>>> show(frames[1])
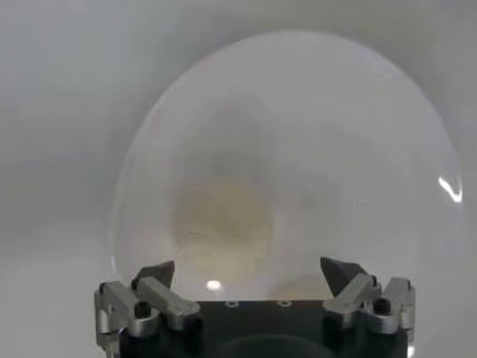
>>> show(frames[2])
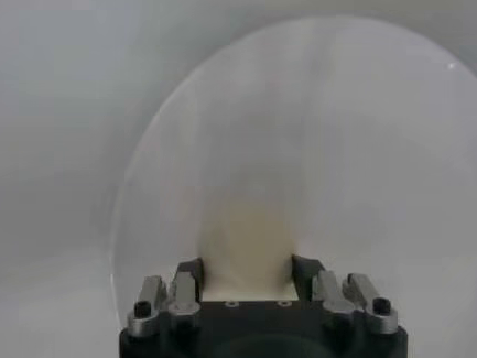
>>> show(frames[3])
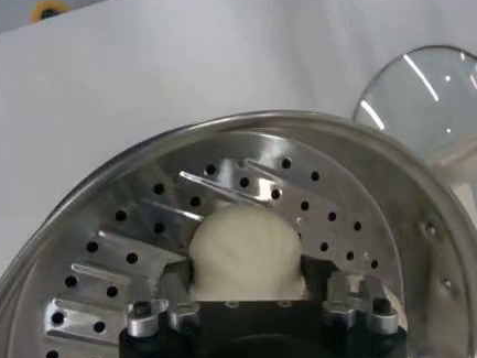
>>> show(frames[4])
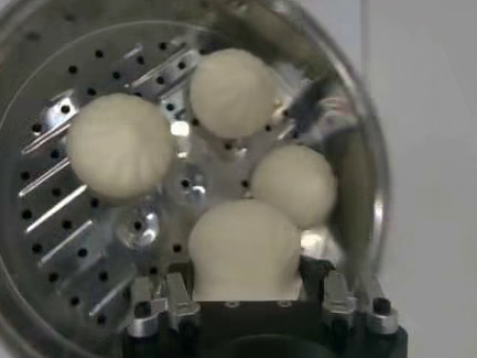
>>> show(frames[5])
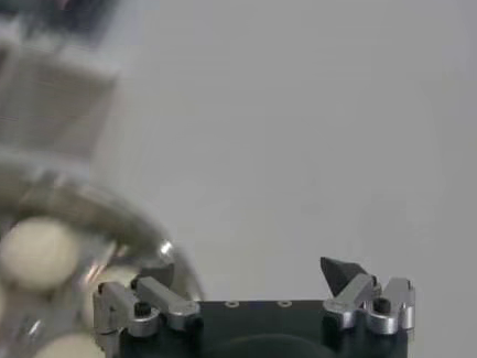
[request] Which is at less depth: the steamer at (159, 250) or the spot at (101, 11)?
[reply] the steamer at (159, 250)
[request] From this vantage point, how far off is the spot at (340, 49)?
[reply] 52.5 cm
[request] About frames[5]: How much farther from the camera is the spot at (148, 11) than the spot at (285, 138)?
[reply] 28.5 cm
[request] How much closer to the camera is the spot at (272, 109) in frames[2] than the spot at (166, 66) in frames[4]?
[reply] 6.8 cm
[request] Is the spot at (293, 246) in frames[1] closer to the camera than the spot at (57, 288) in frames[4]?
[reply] no
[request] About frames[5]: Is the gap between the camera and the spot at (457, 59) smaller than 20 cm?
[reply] no
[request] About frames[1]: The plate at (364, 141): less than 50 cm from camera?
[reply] yes
